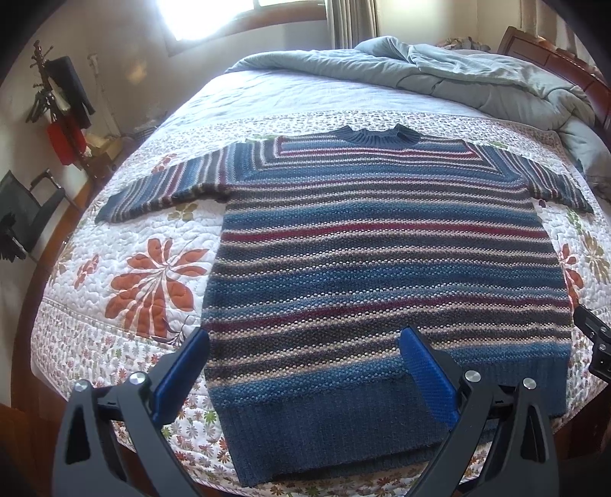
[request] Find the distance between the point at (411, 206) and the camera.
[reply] 291 mm
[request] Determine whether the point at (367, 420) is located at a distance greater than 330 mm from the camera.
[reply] no
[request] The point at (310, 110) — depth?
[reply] 620 mm
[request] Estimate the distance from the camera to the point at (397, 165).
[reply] 349 mm
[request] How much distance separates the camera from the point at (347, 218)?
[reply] 291 mm
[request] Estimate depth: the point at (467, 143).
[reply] 394 mm
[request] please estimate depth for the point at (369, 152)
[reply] 382 mm
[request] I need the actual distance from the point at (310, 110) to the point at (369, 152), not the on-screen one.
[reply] 372 mm
